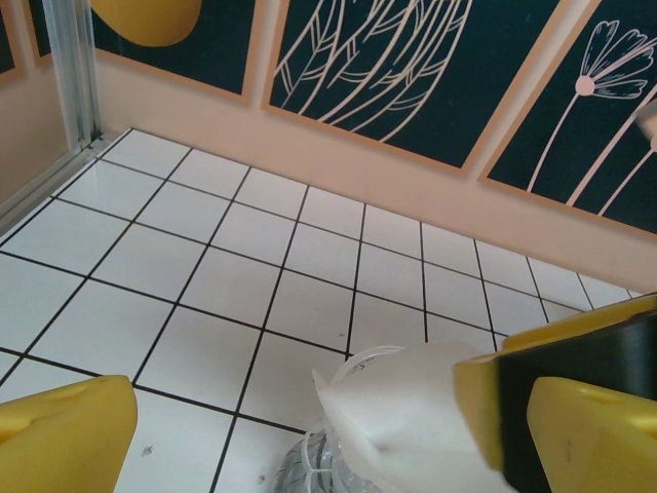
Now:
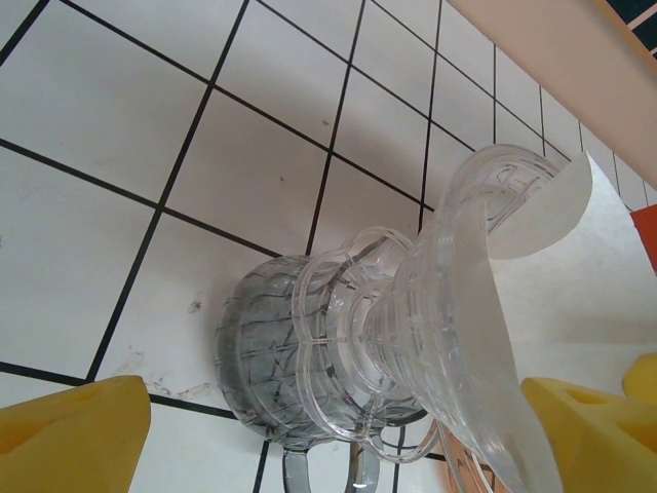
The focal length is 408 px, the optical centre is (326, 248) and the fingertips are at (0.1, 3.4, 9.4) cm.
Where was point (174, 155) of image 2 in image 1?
[242, 379]
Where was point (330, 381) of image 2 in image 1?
out of view
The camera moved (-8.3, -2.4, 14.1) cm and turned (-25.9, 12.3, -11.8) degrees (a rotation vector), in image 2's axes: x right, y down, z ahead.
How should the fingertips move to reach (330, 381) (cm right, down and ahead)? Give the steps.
Same point in image 1: out of view, so can't triangulate
Depth ≈ 17.1 cm
Right of the camera = (x − centre x) × depth ÷ focal length = (330 − 326) × 17.1 ÷ 408 = 0.2 cm
Down from the camera = (y − centre y) × depth ÷ focal length = (381 − 248) × 17.1 ÷ 408 = 5.6 cm
From the fingertips = (right, down, depth) − fingertips = (0.2, 5.6, 17.1) − (0.1, 3.4, 9.4) = (0.1, 2.2, 7.7) cm
Between the fingers? no
